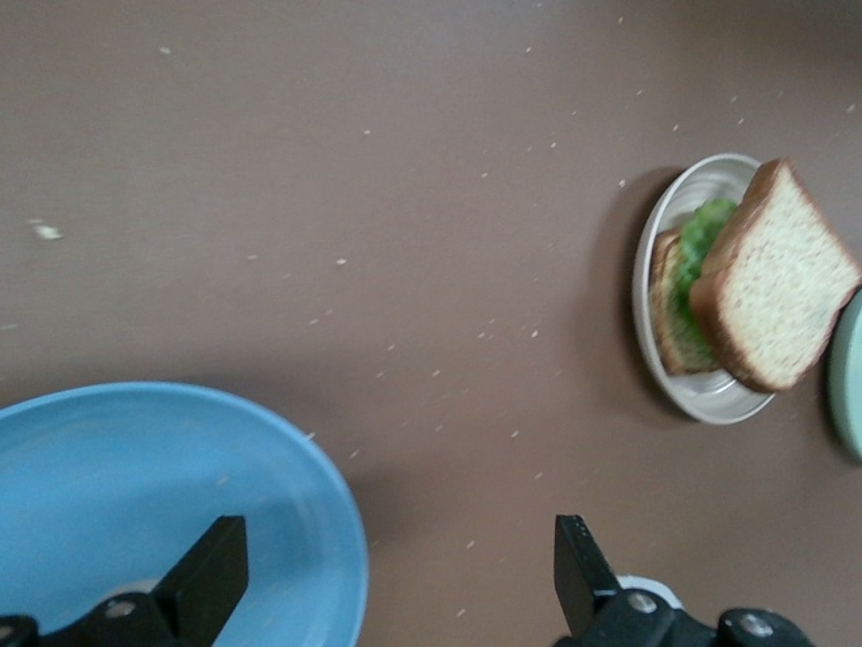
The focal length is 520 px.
- the bread slice located at (779, 276) left-right relation to gripper: right
- depth to the blue plate located at (117, 472): 22.0 cm
- the blue plate located at (117, 472) L/R of the jaws: left
- distance from camera to the beige plate located at (714, 398): 39.7 cm
- Vertical direction from the tool axis to the bread slice located at (779, 276) in wrist view: up
- range to the bread slice located at (779, 276): 34.5 cm
